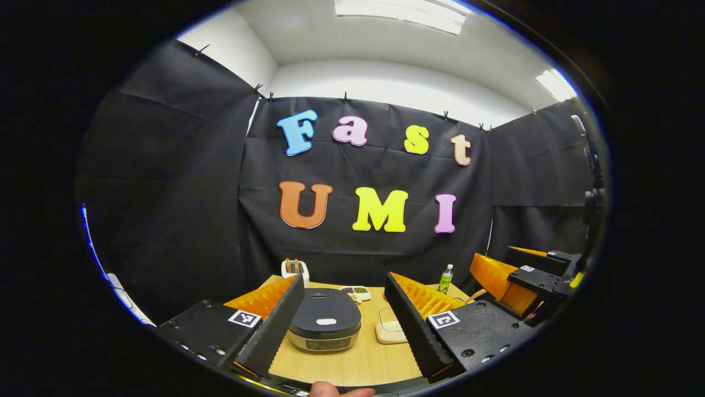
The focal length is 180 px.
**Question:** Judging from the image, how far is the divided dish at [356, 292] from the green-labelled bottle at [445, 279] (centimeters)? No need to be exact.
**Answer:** 44 cm

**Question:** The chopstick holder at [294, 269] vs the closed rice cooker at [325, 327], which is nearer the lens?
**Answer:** the closed rice cooker

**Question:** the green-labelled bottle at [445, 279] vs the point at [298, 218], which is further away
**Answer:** the point at [298, 218]

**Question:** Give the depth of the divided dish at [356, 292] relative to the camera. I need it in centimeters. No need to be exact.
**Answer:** 75 cm

